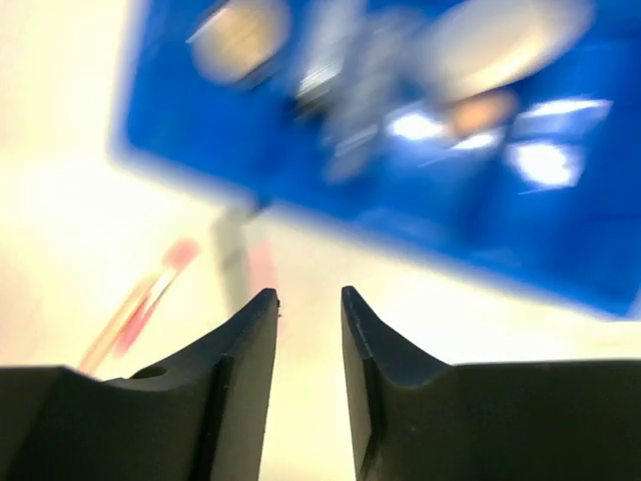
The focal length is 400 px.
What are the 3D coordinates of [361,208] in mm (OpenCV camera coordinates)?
(31, -27, 315)

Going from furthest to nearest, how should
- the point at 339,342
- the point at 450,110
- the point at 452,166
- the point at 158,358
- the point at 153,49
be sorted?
the point at 158,358
the point at 339,342
the point at 452,166
the point at 450,110
the point at 153,49

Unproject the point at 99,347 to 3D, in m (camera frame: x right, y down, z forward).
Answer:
(-0.217, 0.101, 0.381)

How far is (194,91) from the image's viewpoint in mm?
302

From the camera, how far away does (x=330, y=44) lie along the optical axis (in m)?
0.268

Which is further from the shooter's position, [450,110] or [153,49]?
[450,110]

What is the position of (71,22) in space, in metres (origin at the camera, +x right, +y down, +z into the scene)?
(-0.219, -0.193, 0.341)

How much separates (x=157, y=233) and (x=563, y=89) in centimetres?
34.3

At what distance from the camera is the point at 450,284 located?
315mm

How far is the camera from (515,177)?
0.292m

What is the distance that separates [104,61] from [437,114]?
0.286m

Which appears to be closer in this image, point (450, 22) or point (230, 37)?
point (450, 22)

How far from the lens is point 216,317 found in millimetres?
356

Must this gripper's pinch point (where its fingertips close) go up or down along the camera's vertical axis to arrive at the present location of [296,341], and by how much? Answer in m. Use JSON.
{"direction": "down", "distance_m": 0.066}

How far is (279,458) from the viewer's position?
366 mm

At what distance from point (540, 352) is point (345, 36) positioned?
279mm

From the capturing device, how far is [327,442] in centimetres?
35.4

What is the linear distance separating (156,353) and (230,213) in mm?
155

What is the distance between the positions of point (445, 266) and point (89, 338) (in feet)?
1.119

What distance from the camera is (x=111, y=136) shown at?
1.148 feet

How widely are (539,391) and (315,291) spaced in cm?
30.6

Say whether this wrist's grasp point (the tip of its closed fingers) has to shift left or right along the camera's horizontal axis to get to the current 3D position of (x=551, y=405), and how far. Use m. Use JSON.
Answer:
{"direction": "right", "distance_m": 0.023}

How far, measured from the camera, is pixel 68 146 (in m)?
0.359

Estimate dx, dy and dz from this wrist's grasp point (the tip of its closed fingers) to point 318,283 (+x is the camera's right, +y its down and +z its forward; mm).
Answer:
(2, 14, 185)

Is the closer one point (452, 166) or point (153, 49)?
point (153, 49)

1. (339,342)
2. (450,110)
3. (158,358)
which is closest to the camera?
(450,110)

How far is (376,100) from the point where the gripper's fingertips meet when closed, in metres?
0.171
